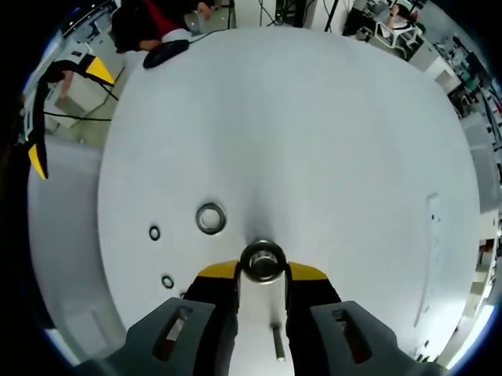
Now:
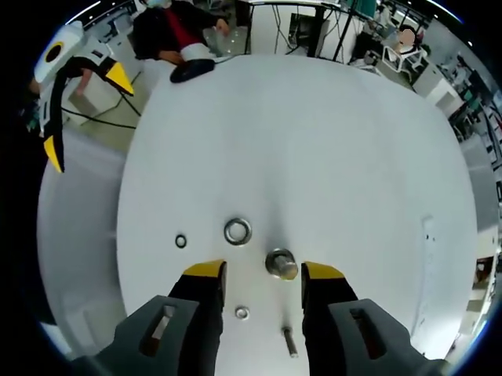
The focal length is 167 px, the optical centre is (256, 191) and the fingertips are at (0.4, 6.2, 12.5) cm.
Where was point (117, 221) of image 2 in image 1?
[97, 217]
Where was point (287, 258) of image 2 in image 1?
[268, 253]
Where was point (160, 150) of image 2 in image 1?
[133, 138]
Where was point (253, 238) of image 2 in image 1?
[229, 225]
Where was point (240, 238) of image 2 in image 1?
[213, 225]
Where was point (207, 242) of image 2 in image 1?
[180, 232]
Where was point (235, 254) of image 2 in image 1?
[209, 245]
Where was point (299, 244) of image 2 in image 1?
[285, 233]
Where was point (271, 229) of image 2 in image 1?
[252, 217]
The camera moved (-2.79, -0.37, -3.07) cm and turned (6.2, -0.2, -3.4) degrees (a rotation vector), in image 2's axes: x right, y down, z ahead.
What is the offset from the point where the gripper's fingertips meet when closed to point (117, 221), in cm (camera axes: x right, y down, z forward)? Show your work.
Same point in image 1: (97, 217)
Lens distortion: too large to triangulate
Depth by eye ≈ 20.9 cm
Right of the camera ≈ -23.9 cm
Down from the camera ≈ 5.0 cm
Offset = (right, down, depth) − fingertips = (-23.9, 5.0, 20.9) − (0.4, 6.2, 12.5) = (-24.3, -1.2, 8.4) cm
Between the fingers? no
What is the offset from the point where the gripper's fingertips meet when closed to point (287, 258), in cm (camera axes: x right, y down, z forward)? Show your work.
Same point in image 1: (268, 253)
Lens distortion: too large to triangulate
Depth by eye ≈ 16.8 cm
Right of the camera ≈ 3.3 cm
Down from the camera ≈ 7.2 cm
Offset = (right, down, depth) − fingertips = (3.3, 7.2, 16.8) − (0.4, 6.2, 12.5) = (2.9, 1.0, 4.3) cm
Between the fingers? no
